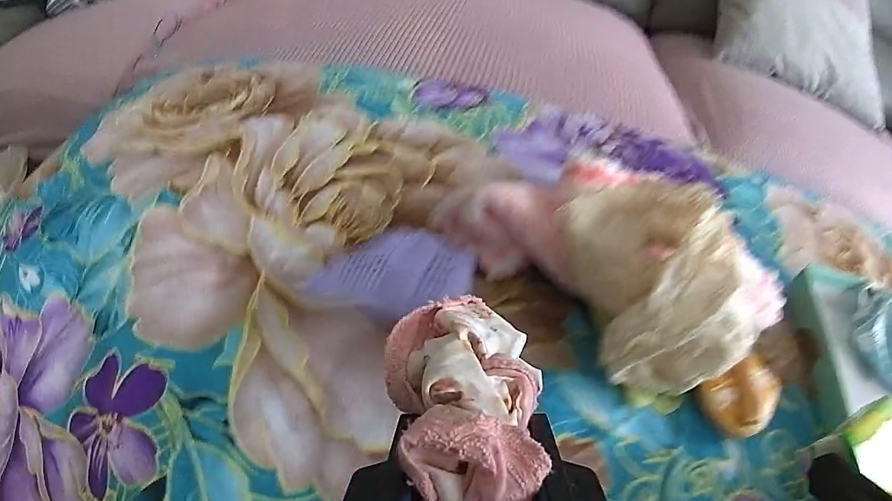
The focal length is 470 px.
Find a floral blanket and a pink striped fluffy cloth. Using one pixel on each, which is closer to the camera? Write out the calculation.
Floral blanket: pixel (120, 378), depth ≈ 18.7 cm
Pink striped fluffy cloth: pixel (455, 368), depth ≈ 11.1 cm
Depths: 11.1 < 18.7
Closer to the camera: pink striped fluffy cloth
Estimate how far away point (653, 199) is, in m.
0.221
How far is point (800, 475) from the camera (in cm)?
20.4
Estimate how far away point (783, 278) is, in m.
0.299
